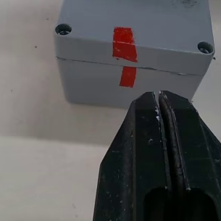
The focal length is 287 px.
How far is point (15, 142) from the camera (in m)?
0.152
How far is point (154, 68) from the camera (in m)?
0.142
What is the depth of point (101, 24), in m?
0.137
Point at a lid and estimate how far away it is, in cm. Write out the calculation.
Location: (137, 5)
Edge pixels: (63, 4), (211, 23)
Size in the image = sqrt((211 - 63)^2 + (23 - 4)^2) = 149 px
True size ≈ 7.5 cm
Depth = focal length * true size / size in the image = 287 * 7.5 / 149 = 14.4 cm
